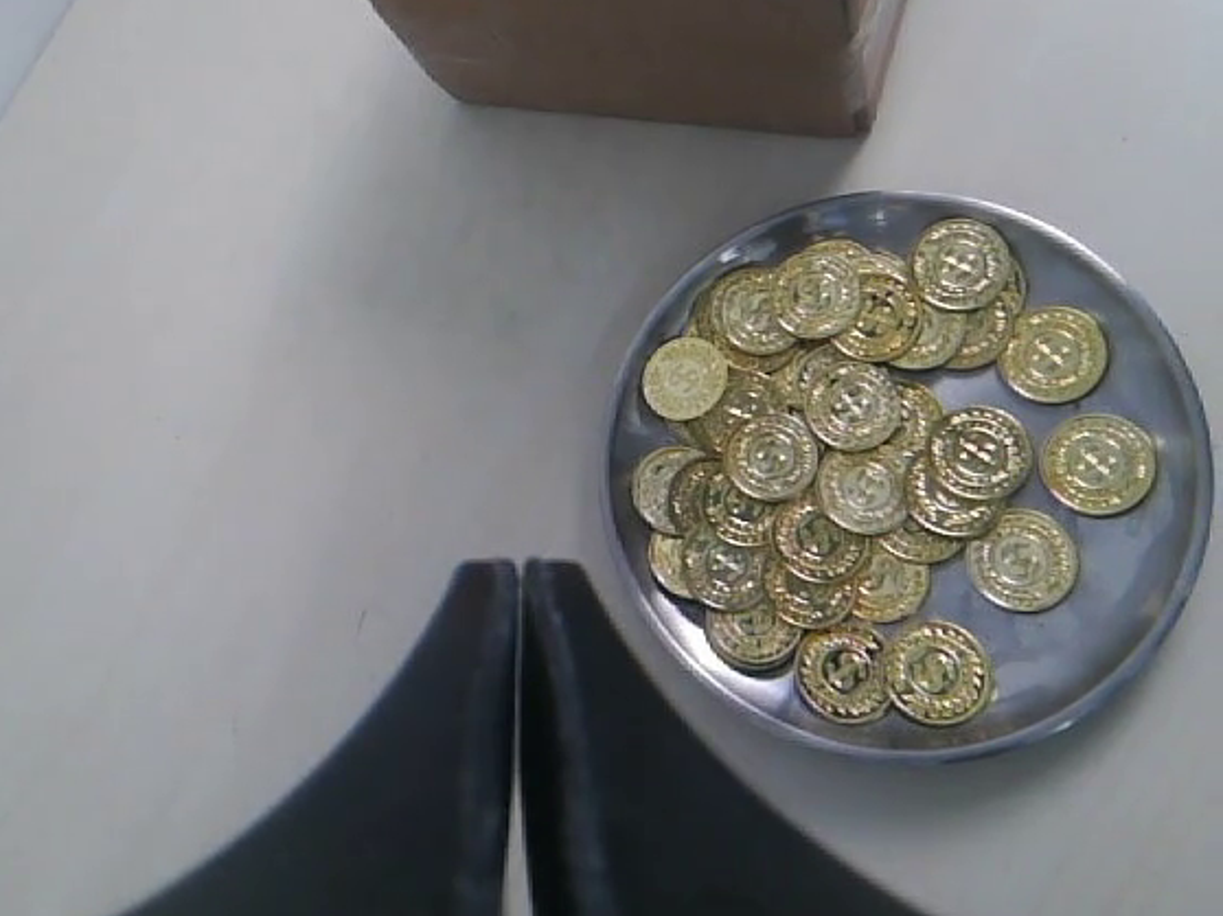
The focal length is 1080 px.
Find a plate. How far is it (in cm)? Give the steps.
Pixel: (1064, 658)
Edges: (897, 760), (918, 192)
Apparent span = sqrt((918 - 897)^2 + (760 - 192)^2) = 568 px
True span: about 19.9 cm
Depth = focal length * true span / apparent span = 1080 * 19.9 / 568 = 37.8 cm
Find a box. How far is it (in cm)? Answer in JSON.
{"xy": [724, 1], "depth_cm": 36.1}
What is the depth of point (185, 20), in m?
0.600
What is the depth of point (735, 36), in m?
0.380
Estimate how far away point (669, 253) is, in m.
0.446
